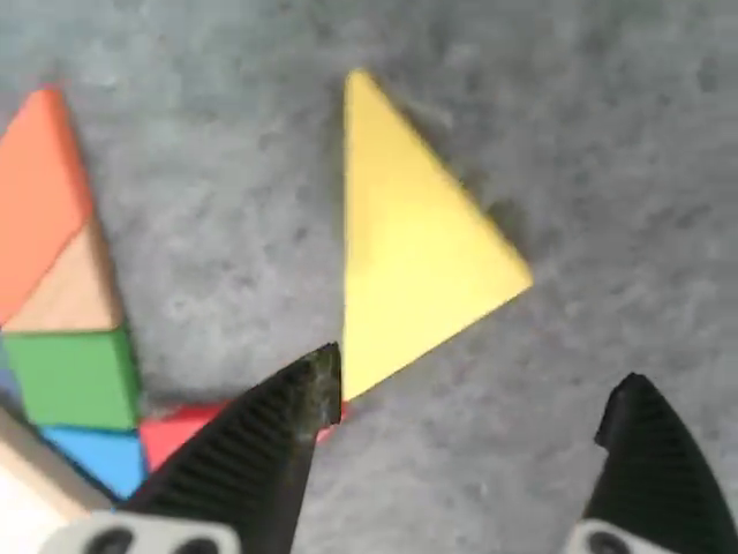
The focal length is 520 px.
In this photo, does the yellow triangle at column 415, row 244 lie less than 30 cm from the point the shot was taken from? Write 1 for yes and 0 for no.
=> 1
Let me know the depth of the point at column 123, row 195.
=> ~14.9 cm
So how far is the yellow triangle at column 415, row 244 from the point at column 123, row 195?
=> ~8.3 cm
So which is further, the point at column 373, row 525 or the point at column 356, row 192?
=> the point at column 373, row 525
Is the point at column 567, row 62 more remote from the camera than the point at column 601, row 389? Write 1 for yes and 0 for no.
=> 0
